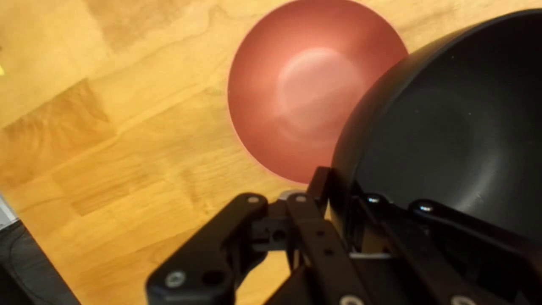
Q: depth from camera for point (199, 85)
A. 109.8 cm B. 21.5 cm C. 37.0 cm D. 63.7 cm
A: C
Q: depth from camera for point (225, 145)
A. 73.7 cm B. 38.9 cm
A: B
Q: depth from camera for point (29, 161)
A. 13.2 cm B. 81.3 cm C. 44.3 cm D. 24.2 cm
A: C
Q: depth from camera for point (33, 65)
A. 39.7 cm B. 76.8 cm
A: A
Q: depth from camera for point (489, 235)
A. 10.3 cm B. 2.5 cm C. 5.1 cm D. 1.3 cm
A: A
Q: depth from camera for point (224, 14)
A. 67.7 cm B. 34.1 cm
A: B
